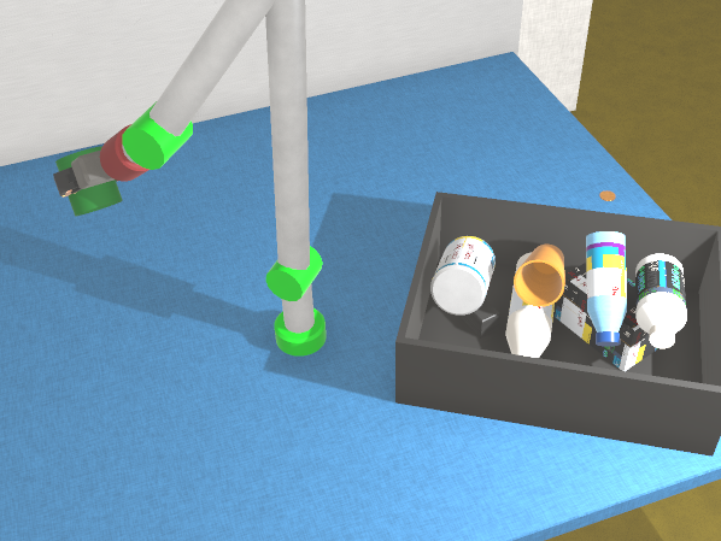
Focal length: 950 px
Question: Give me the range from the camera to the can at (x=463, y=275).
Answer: 1.25 metres.

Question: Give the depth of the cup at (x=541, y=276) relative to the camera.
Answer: 1.32 metres.

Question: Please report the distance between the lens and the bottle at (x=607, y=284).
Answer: 1.21 metres.

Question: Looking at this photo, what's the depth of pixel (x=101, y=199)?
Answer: 1.29 metres.

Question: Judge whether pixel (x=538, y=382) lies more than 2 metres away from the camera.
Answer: No.

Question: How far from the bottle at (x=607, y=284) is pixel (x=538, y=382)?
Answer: 0.16 metres.

